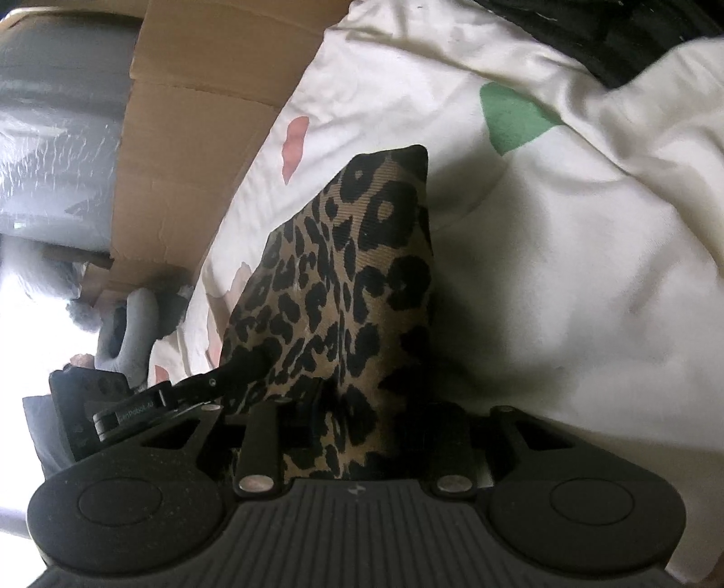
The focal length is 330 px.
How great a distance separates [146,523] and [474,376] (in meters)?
0.11

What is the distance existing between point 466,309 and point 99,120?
0.61 meters

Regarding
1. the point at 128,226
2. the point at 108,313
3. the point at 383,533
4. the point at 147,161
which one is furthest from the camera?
the point at 108,313

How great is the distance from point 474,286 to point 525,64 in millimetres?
106

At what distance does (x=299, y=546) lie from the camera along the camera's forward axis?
41 millimetres

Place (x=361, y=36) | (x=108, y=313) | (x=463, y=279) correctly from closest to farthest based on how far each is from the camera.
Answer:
(x=463, y=279), (x=361, y=36), (x=108, y=313)

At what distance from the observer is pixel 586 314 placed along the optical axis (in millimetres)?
81

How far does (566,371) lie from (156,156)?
0.55m

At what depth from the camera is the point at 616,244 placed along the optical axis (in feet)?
0.24

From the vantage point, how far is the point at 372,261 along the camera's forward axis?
85 millimetres

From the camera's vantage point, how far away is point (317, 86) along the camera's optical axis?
27.4cm

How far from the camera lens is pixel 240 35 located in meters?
0.26

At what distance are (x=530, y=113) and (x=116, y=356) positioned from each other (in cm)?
95.8

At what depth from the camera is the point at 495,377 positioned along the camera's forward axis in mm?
109

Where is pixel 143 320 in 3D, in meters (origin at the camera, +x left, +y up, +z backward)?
(0.491, -0.036, -0.664)

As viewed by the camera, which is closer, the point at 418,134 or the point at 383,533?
the point at 383,533

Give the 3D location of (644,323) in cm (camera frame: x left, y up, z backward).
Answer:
(-7.6, -0.5, -6.5)

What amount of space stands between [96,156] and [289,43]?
0.41 m

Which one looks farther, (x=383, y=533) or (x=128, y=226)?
(x=128, y=226)

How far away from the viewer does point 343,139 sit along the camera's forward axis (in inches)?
8.83

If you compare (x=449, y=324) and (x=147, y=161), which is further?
(x=147, y=161)

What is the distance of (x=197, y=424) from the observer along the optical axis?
79 mm

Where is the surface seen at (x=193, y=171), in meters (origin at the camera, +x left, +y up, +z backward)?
(0.256, 0.209, -0.457)
